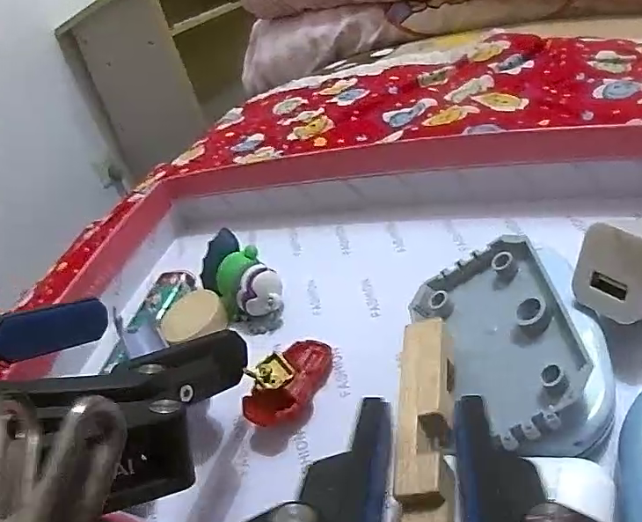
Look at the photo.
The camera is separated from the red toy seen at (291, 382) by one hundred seventy-seven millimetres.
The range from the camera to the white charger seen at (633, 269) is one hundred thirty-one millimetres.
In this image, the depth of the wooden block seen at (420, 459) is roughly one hundred eleven millimetres.
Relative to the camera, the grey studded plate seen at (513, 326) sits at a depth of one hundred forty-eight millimetres.
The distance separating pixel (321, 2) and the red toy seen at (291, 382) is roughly six hundred eighty-four millimetres.
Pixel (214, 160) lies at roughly four hundred sixty-seven millimetres from the camera.
